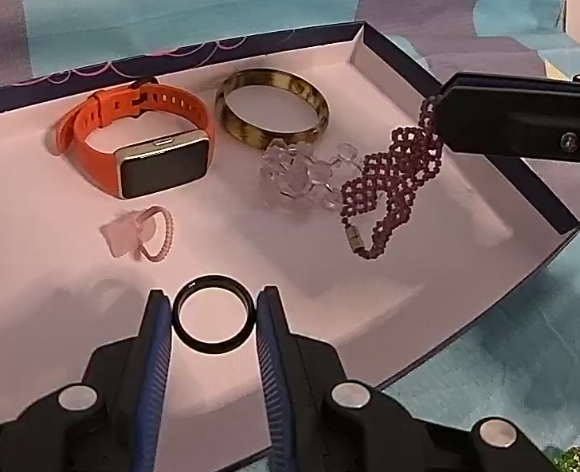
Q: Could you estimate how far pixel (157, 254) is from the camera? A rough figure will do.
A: 189 millimetres
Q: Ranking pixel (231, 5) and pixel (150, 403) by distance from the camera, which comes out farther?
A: Pixel (231, 5)
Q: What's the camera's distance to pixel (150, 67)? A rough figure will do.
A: 231 millimetres
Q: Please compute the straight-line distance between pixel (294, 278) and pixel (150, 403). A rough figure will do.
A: 120 millimetres
